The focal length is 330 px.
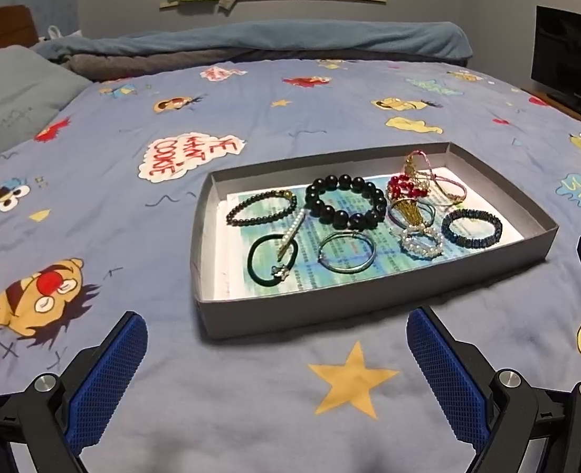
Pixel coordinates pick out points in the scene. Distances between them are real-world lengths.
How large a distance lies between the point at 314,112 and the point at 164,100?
0.382 metres

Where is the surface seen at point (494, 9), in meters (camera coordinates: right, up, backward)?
(1.420, 1.513, -1.481)

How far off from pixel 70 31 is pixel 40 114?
5.272ft

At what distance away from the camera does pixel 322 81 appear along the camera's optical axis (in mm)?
771

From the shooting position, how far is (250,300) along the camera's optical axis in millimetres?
180

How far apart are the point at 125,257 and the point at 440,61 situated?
4.367 ft

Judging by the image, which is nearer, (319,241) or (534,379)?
(534,379)

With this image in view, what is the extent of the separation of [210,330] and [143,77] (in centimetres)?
98.9

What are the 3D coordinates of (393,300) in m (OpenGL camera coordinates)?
(0.068, -0.042, -0.204)

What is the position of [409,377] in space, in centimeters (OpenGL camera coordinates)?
(7.2, -8.5, -17.4)

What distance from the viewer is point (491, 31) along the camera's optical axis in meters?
1.597

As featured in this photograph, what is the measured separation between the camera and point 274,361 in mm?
187

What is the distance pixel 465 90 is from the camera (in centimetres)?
72.0

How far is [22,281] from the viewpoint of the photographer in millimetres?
217

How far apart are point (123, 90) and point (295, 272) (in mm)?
842

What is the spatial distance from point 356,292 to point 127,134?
20.25 inches

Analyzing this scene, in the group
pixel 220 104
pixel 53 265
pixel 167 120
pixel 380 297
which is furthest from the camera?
pixel 220 104

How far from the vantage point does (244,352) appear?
19.2 centimetres

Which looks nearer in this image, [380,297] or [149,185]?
[380,297]

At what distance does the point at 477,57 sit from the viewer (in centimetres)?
184.0

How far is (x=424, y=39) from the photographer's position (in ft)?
3.424

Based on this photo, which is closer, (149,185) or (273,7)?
(149,185)

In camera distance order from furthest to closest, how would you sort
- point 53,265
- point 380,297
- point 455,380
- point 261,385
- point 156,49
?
point 156,49
point 53,265
point 380,297
point 261,385
point 455,380
